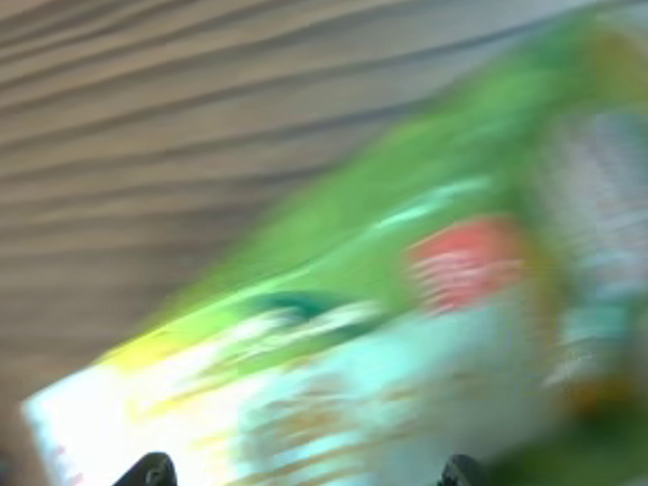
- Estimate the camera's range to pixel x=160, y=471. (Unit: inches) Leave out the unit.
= 3.5
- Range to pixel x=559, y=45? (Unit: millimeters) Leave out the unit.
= 133
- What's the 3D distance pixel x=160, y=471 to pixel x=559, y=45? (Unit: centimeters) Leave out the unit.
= 10.0
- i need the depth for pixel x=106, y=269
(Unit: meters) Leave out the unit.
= 0.180
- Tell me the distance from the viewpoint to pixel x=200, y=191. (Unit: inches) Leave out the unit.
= 6.6
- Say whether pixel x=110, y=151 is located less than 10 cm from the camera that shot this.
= nope
